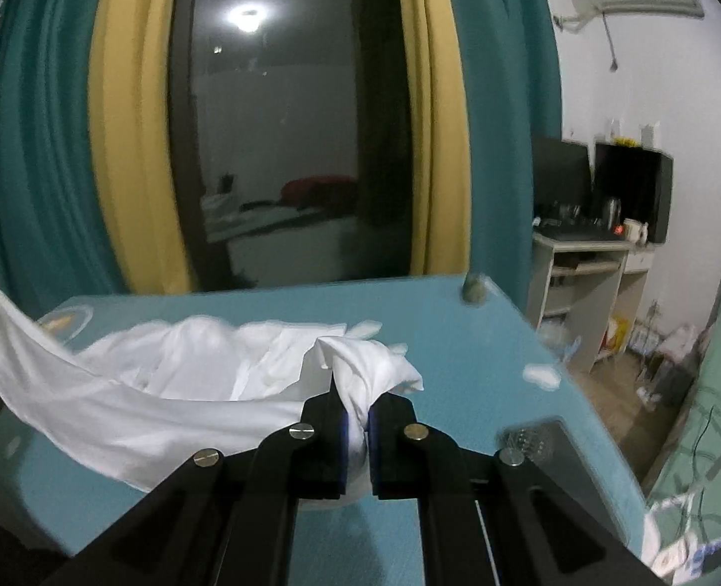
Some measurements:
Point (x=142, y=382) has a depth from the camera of 31.6 cm.
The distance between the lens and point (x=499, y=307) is 46.9 cm.
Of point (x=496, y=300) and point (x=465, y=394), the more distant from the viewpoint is point (x=496, y=300).
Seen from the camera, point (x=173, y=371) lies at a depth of 33.6 cm.
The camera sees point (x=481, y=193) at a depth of 89.4 cm.
